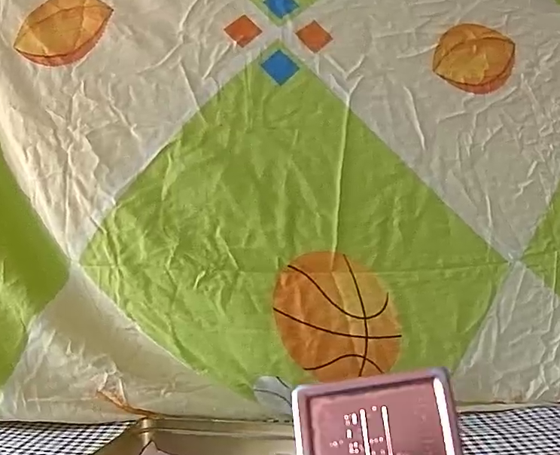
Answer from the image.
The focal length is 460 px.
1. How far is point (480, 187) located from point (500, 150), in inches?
2.6in.
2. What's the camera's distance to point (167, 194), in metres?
0.517m.
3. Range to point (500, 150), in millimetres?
567mm.
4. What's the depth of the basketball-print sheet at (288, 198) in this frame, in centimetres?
52.8cm.
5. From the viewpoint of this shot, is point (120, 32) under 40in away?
Yes.
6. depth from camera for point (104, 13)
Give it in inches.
21.2in.
